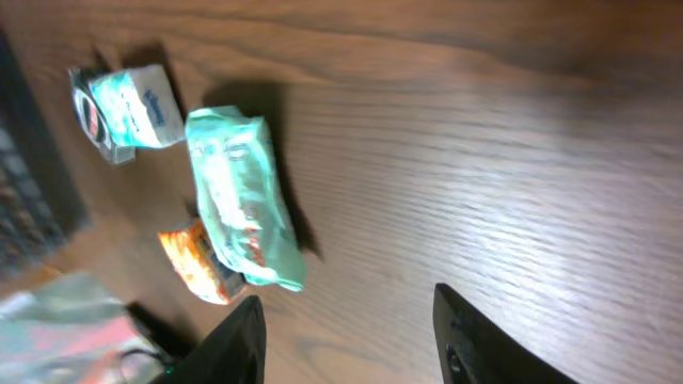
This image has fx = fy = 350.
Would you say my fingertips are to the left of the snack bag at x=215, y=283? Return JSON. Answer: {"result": false}
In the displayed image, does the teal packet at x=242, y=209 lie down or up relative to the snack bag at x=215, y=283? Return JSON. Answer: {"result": "up"}
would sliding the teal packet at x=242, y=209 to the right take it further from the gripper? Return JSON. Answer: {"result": false}
